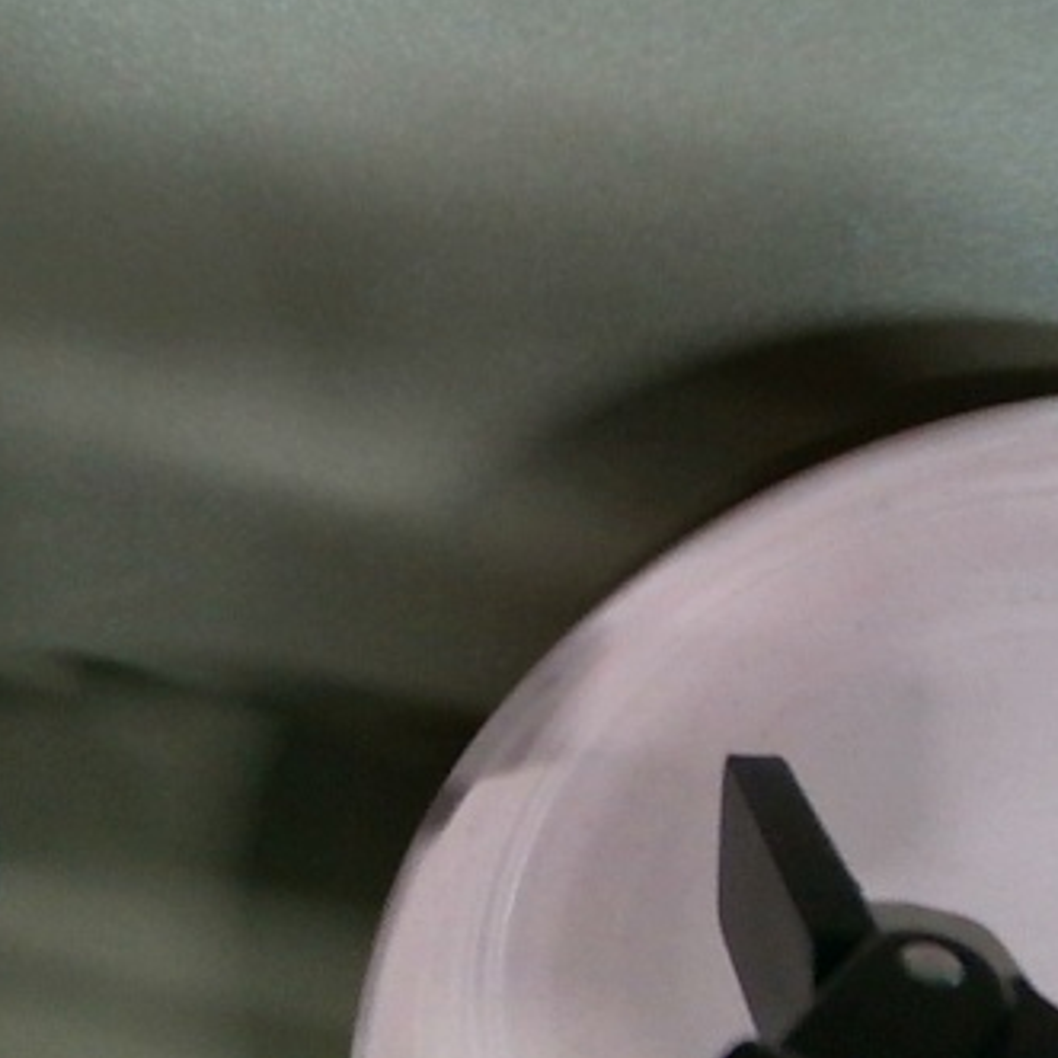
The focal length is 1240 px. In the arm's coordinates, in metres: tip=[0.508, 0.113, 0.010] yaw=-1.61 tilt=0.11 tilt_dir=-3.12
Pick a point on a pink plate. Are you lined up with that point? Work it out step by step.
Pink plate: pixel (1002, 755)
Spot straight below the gripper: (363, 760)
Gap right in the picture ~ 0.092 m
Gap up in the picture ~ -0.001 m
Picture right, in the arm's axes = (cos(yaw), sin(yaw)) = (cos(-1.61), sin(-1.61)) = (-0.039, -0.999)
Picture up, in the arm's axes = (-sin(yaw), cos(yaw)) = (0.999, -0.039)
Move = gap right * picture right + gap up * picture up = 0.092 * (-0.039, -0.999) + (-0.001) * (0.999, -0.039) = (-0.005, -0.092) m
Goal = tip + move = (0.508, 0.113) + (-0.005, -0.092) = (0.503, 0.021) m
Distance to move = sqrt((-0.005)**2 + (-0.092)**2) = 0.092 m
Lined up (within 0.02 m)? 0.092 >= 0.02, so no
